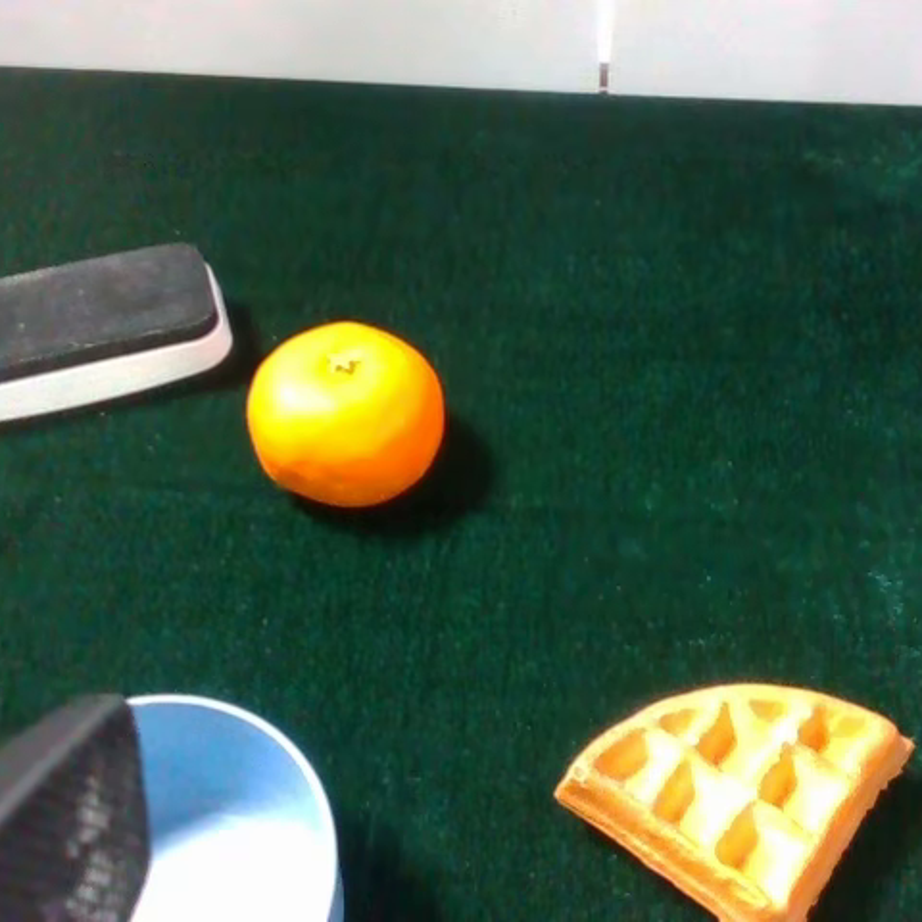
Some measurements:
- what sideways move puts the gripper in line with the light blue bowl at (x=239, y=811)?
(A) left 10.7 centimeters (B) right 10.7 centimeters
- (A)
- In the gripper's camera frame: up or down to point at the light blue bowl?
(A) up (B) down
- (B)
- What forward distance along the gripper's pointing direction separates the fingertips from the light blue bowl?
(A) 21.4 centimeters (B) 5.3 centimeters (C) 10.7 centimeters
- (A)
